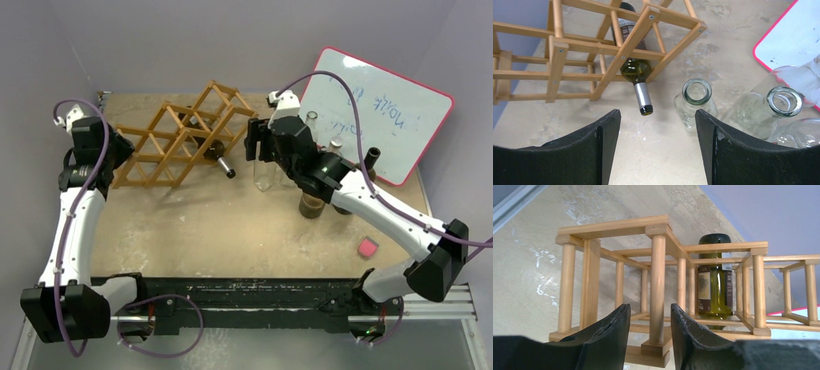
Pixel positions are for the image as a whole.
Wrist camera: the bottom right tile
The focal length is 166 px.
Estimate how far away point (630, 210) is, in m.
0.388
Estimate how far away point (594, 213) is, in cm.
35.0
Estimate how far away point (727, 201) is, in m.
0.500
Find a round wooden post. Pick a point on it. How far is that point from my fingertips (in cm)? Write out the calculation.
Where the fingertips would meet: pixel (650, 307), depth ≈ 14.8 cm
Round wooden post: pixel (658, 285), depth ≈ 14.4 cm
Forward = object depth - fingertip depth = 14.4 - 14.8 = -0.4 cm
Right of the fingertips ≈ 0.7 cm
Down from the fingertips ≈ -1.9 cm
Total distance = √(forward² + right² + down²) = √((-0.4)² + 0.7² + (-1.9)²) = 2.1 cm
